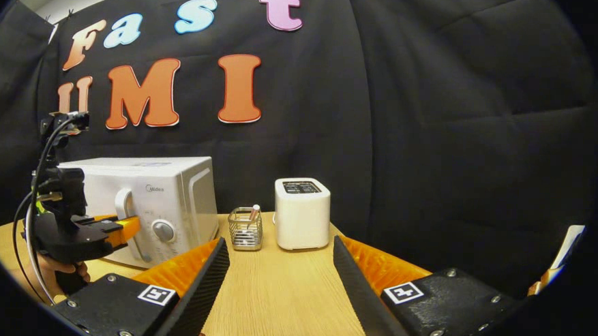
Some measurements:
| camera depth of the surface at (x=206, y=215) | 45.4 cm |
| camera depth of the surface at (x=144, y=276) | 8.1 cm |
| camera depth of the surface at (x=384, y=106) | 74.7 cm |
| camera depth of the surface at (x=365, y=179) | 83.5 cm |
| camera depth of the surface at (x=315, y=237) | 44.3 cm |
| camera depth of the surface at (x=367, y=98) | 80.0 cm |
